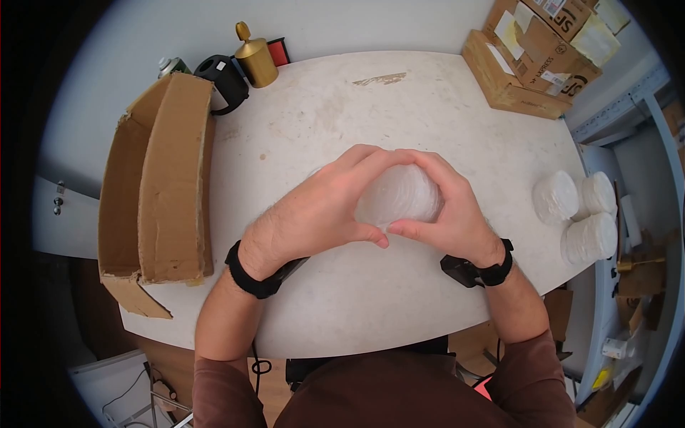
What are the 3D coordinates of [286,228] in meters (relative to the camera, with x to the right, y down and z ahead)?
(-0.069, 0.005, 0.178)

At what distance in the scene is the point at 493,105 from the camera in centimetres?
37.3

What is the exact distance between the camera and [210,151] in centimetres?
33.9

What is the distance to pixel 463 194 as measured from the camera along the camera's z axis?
21.6 centimetres

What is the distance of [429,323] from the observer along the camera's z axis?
31.6 cm

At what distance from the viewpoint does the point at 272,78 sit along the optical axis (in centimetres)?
36.6

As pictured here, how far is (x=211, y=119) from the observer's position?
34.9 centimetres

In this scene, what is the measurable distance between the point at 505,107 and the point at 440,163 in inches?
13.28

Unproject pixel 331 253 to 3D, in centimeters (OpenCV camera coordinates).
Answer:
(-5.5, 4.8, 32.5)

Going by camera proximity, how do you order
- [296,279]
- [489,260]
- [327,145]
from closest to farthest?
[489,260] < [296,279] < [327,145]

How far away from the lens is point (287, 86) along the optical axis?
370 mm

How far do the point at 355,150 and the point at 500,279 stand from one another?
0.242 meters

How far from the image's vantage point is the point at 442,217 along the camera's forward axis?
226 millimetres

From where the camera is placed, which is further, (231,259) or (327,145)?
(327,145)

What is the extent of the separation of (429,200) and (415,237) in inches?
1.80

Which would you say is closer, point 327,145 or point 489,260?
point 489,260

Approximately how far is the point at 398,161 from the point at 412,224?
0.066 metres

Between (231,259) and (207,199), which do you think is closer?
(231,259)

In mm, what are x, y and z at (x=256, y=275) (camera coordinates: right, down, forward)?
(-102, 50, 179)

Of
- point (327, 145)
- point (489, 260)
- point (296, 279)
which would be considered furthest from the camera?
point (327, 145)

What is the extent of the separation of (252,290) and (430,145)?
0.347m

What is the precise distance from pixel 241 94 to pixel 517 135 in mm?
611

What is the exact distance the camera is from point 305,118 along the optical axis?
358 millimetres
